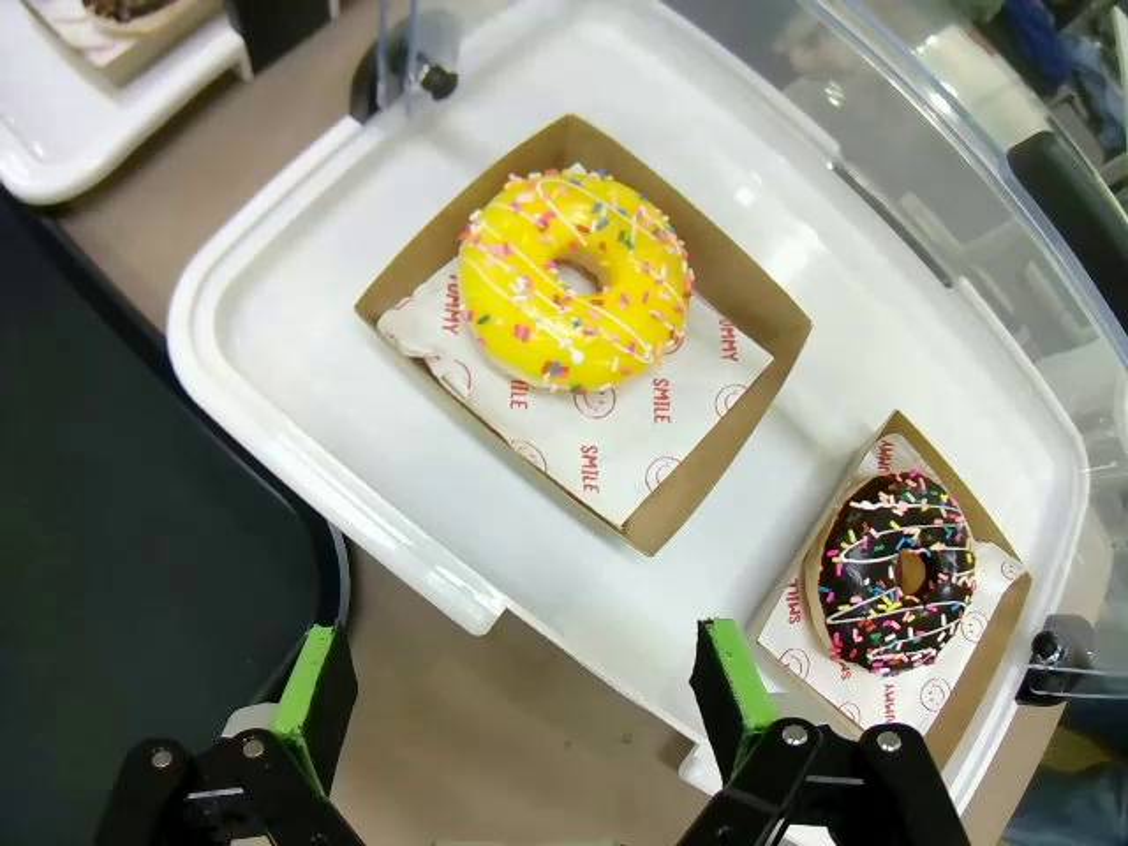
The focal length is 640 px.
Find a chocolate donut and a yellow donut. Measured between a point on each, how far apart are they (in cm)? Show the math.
Chocolate donut: at (890, 615), depth ≈ 23.7 cm
Yellow donut: at (561, 339), depth ≈ 22.1 cm
Difference across the image ≈ 17.5 cm
Depth difference = 23.7 - 22.1 = 1.6 cm
Straight-line distance = sqrt(difference across the image^2 + depth difference^2) = sqrt(17.5^2 + 1.6^2) = 17.6 cm
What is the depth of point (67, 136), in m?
0.216
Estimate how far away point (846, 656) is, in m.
0.246
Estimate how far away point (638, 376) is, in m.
0.242
